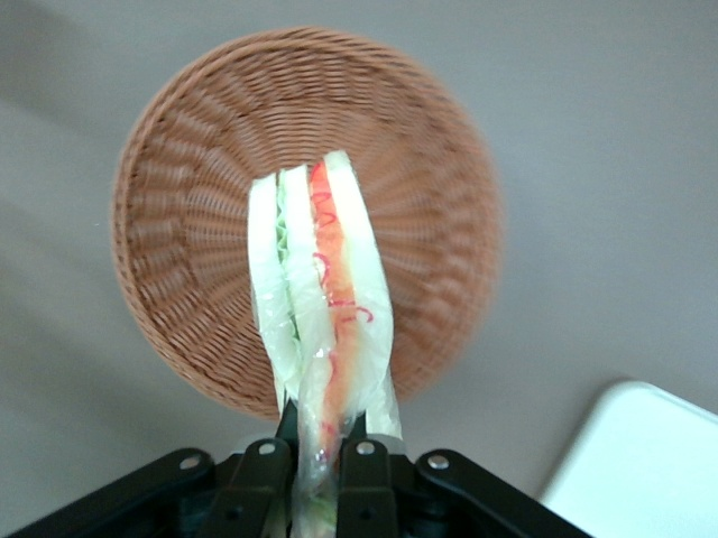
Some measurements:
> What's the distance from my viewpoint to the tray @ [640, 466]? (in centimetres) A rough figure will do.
~39cm
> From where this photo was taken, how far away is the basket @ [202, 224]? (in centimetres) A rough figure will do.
~37cm
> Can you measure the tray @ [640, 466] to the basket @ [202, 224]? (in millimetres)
~442mm
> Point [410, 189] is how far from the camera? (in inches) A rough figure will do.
~14in
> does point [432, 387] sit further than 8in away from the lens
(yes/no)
Yes
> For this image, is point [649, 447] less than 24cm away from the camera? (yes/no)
No
